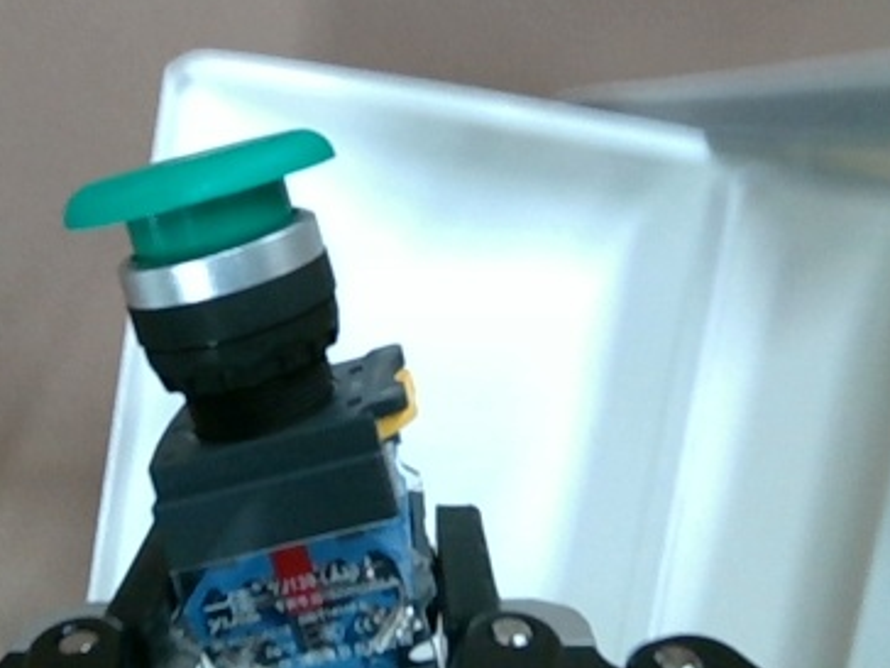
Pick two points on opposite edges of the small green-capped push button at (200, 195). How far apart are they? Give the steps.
True size ≈ 1.3 cm
Endpoints: (190, 155), (214, 249)
Apparent size = √((214 − 190)² + (249 − 155)²) = 97 px
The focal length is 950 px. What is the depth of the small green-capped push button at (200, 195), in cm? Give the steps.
Distance = focal length × true size / apparent size = 950 × 1.3 / 97 = 12.7 cm
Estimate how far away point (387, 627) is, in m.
0.127
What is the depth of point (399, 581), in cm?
12.5
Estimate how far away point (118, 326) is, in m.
0.344
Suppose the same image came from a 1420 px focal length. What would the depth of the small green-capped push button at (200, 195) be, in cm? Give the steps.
Distance = focal length × true size / apparent size = 1420 × 1.3 / 97 = 19.0 cm
